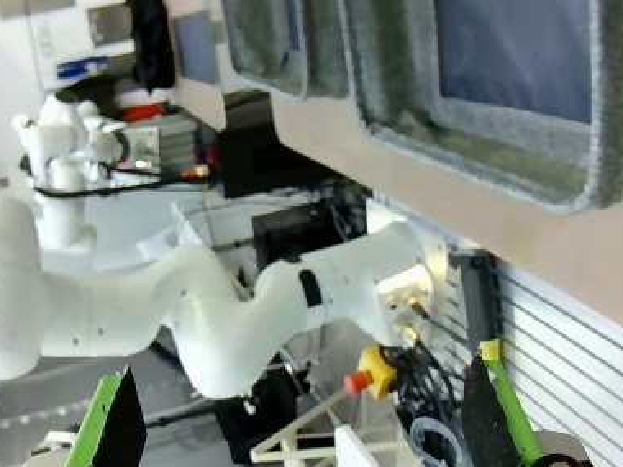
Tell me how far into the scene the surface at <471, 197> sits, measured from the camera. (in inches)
20.7 inches

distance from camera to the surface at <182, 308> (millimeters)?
814 millimeters

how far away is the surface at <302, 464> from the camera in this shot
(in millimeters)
2332 millimeters

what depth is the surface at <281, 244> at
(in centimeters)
277.0 centimeters

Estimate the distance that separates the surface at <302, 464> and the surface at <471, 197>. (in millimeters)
2061 millimeters

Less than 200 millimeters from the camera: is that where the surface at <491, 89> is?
nope

